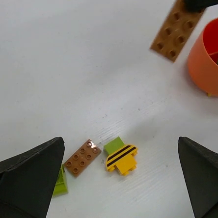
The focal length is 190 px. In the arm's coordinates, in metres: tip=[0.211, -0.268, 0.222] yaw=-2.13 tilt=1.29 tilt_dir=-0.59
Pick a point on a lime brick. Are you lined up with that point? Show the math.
Lime brick: at (114, 145)
Spot straight below the gripper: (109, 175)
Error right in the image ≈ 0.005 m
Error up in the image ≈ 0.047 m
Image right, in the arm's axes = (cos(yaw), sin(yaw)) = (cos(-2.13), sin(-2.13)) = (-0.531, -0.848)
Image up, in the arm's axes = (-sin(yaw), cos(yaw)) = (0.848, -0.531)
Move = error right × image right + error up × image up = 0.005 × (-0.531, -0.848) + 0.047 × (0.848, -0.531) = (0.037, -0.029) m
Target = tip + move = (0.211, -0.268) + (0.037, -0.029) = (0.248, -0.297) m
Distance to move = √(0.037² + (-0.029)²) = 0.047 m
Lined up (within 0.02 m)? 0.047 ≥ 0.02, so no
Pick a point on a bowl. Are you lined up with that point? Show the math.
Bowl: at (214, 73)
Spot straight below the gripper: (109, 175)
Error right in the image ≈ 0.185 m
Error up in the image ≈ 0.174 m
Image right, in the arm's axes = (cos(yaw), sin(yaw)) = (cos(-2.13), sin(-2.13)) = (-0.531, -0.848)
Image up, in the arm's axes = (-sin(yaw), cos(yaw)) = (0.848, -0.531)
Move = error right × image right + error up × image up = 0.185 × (-0.531, -0.848) + 0.174 × (0.848, -0.531) = (0.049, -0.249) m
Target = tip + move = (0.211, -0.268) + (0.049, -0.249) = (0.260, -0.517) m
Distance to move = √(0.049² + (-0.249)²) = 0.254 m
Lined up (within 0.02 m)? 0.254 ≥ 0.02, so no
